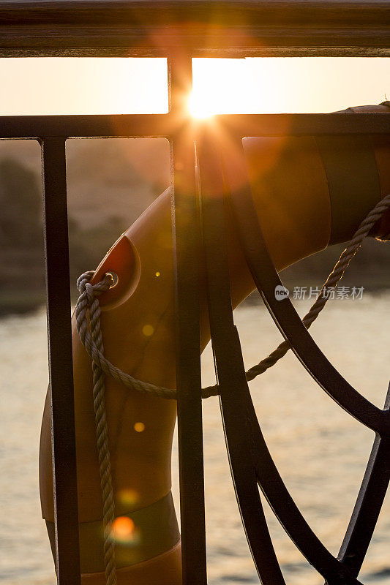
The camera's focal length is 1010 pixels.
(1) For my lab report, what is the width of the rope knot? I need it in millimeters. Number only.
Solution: 33
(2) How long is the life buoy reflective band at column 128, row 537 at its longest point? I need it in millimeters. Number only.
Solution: 120
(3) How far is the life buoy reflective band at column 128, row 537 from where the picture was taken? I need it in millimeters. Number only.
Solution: 953
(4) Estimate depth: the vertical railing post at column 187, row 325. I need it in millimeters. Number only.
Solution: 852
